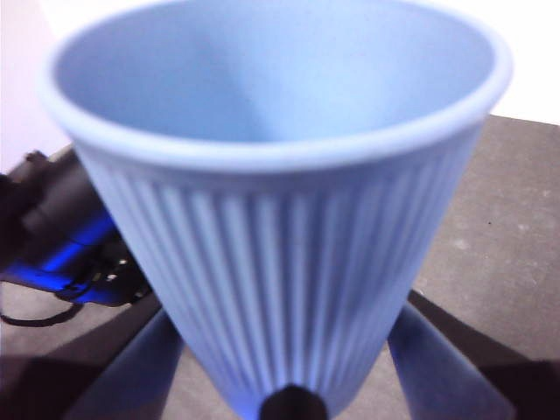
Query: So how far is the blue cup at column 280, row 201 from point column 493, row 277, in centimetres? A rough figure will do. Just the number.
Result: 50
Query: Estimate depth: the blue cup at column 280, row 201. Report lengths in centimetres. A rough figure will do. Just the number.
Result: 5
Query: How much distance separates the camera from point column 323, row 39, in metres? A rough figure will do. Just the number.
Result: 0.10
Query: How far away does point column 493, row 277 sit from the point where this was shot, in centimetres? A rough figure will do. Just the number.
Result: 47
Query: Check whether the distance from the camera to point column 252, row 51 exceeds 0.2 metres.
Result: No.
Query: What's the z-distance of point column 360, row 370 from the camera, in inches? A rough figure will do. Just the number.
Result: 4
